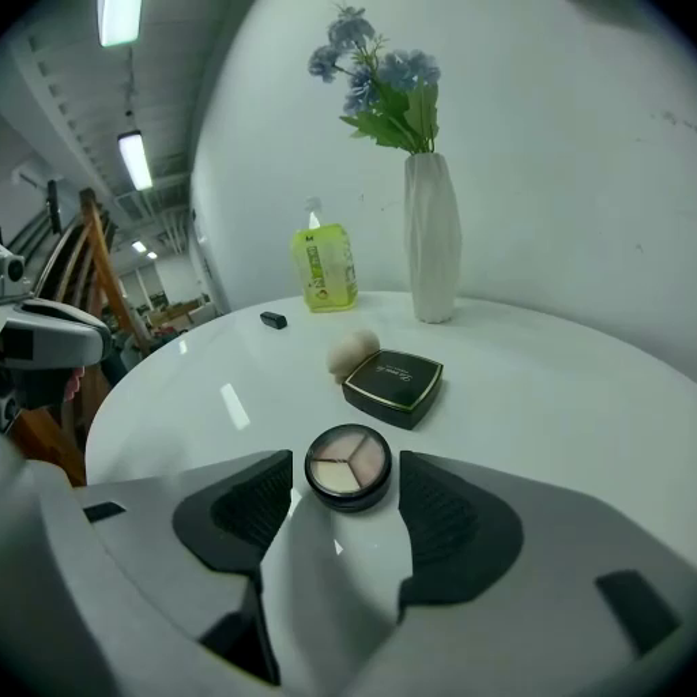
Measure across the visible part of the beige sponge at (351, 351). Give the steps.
True size ~ 5.7 cm
Edge pixels: (330, 371), (373, 332)
Size in the image = sqrt((373 - 330)**2 + (371 - 332)**2) = 58 px
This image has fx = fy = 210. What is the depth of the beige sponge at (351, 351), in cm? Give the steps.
Distance from the camera = focal length * true size / size in the image = 210 * 5.7 / 58 = 20.6 cm
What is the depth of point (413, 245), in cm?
22.9
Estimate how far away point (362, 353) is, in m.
0.193
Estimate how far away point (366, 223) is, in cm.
44.5
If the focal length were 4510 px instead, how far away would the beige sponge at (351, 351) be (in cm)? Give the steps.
Distance from the camera = focal length * true size / size in the image = 4510 * 5.7 / 58 = 443.2 cm
